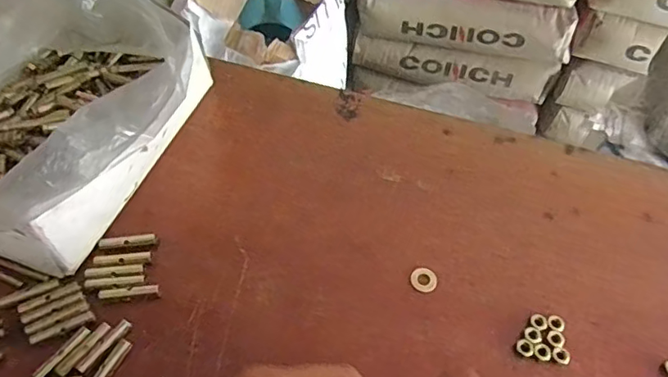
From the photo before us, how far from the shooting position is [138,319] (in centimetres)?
32.8

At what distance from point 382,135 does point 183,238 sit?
171mm

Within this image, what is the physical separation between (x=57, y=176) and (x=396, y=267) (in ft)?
0.697

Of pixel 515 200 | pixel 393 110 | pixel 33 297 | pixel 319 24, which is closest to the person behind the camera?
pixel 33 297

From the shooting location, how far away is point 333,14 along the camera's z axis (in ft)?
2.036

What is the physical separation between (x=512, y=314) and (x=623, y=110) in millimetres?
497

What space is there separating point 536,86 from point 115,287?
964 millimetres

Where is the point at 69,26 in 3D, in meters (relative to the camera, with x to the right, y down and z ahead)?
(-0.216, -0.132, 0.434)

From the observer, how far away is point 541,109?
1151mm

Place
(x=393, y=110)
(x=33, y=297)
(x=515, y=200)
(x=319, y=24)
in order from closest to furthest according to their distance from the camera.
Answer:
1. (x=33, y=297)
2. (x=515, y=200)
3. (x=393, y=110)
4. (x=319, y=24)

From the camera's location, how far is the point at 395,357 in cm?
32.4

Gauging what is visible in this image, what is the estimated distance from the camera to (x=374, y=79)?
1155 mm

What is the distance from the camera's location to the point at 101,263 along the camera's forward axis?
34.0 centimetres

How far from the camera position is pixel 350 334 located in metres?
0.331

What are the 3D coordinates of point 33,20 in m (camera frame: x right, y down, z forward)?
(-0.227, -0.127, 0.402)

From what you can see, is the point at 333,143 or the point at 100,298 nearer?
the point at 100,298

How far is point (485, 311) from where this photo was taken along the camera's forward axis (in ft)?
1.123

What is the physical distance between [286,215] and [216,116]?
111mm

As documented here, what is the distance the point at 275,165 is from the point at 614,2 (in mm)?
778

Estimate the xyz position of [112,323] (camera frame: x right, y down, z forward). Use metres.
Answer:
(-0.135, 0.082, 0.324)

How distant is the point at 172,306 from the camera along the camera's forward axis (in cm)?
33.4

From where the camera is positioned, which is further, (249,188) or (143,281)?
(249,188)

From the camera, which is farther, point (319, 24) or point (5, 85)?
point (319, 24)
